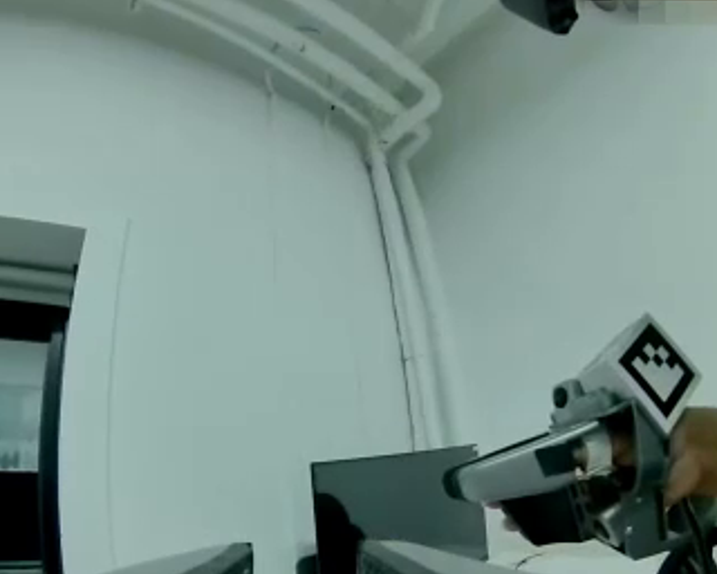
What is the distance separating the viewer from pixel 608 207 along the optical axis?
1195 mm

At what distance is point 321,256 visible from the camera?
123.6 centimetres

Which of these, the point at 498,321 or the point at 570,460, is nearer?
the point at 570,460

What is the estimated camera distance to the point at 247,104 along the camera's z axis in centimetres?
137.3

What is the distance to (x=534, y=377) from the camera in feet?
3.909

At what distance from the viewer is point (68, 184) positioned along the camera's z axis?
2.300 feet

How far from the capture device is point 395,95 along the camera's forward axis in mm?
1836

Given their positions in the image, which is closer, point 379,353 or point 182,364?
point 182,364

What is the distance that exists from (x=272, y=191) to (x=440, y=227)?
0.850 metres

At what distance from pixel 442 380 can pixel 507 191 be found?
874mm

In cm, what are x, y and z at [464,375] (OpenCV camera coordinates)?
(45.4, 35.4, 137.7)

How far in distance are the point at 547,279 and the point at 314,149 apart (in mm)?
1109

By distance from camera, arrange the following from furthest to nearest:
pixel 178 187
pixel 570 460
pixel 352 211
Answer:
pixel 352 211 > pixel 178 187 > pixel 570 460

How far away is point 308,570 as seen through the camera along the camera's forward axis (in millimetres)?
542

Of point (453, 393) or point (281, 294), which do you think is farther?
point (453, 393)

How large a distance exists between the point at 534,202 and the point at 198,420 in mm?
1477

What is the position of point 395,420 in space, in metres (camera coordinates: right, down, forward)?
(0.141, 0.466, 1.141)

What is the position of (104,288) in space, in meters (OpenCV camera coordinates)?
(-0.563, -0.028, 0.652)

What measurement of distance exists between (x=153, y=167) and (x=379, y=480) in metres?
1.052

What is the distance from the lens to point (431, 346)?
1414 millimetres

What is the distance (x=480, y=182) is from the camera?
1620 millimetres

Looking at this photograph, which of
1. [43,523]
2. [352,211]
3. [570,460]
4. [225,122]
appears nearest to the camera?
[570,460]

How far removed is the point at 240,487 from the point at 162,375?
32.4 cm
